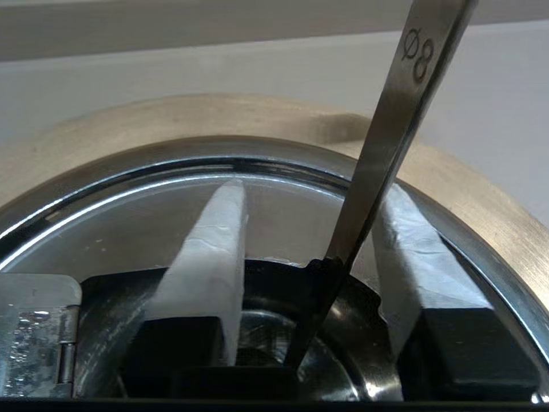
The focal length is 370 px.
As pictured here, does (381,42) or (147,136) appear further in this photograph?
(381,42)

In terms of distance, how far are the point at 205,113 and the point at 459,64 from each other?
0.158 metres

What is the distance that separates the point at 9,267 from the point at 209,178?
0.272 feet

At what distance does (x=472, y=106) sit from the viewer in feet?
0.679

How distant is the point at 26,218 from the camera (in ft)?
0.472

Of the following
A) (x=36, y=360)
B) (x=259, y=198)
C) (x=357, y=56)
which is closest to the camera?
(x=36, y=360)

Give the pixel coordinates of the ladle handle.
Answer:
(393, 131)

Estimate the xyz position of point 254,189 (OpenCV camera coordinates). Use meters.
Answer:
(-0.009, -0.007, 0.166)

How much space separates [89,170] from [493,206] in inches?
6.98

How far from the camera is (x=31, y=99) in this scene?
18.7 cm

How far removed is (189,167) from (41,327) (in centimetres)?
8.2

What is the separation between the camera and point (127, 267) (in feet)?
0.468

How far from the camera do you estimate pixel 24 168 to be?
6.26 inches

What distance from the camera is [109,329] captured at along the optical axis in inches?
5.16

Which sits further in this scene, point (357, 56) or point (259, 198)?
point (357, 56)

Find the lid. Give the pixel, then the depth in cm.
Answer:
(128, 230), 15.0 cm

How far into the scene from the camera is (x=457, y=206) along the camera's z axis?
0.533ft

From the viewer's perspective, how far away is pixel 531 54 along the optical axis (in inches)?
9.09

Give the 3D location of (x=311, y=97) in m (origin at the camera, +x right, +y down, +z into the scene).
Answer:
(0.020, -0.059, 0.204)
